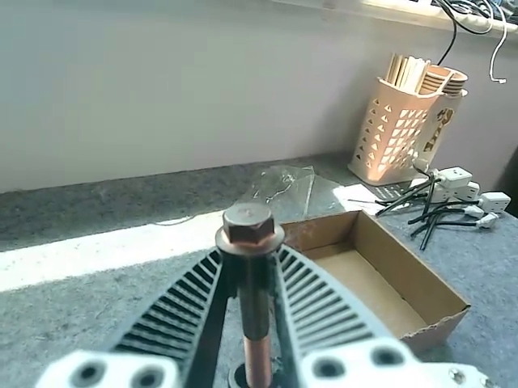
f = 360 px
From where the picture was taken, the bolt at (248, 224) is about eleven centimetres away.
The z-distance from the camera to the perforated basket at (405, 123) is fifty-eight centimetres.
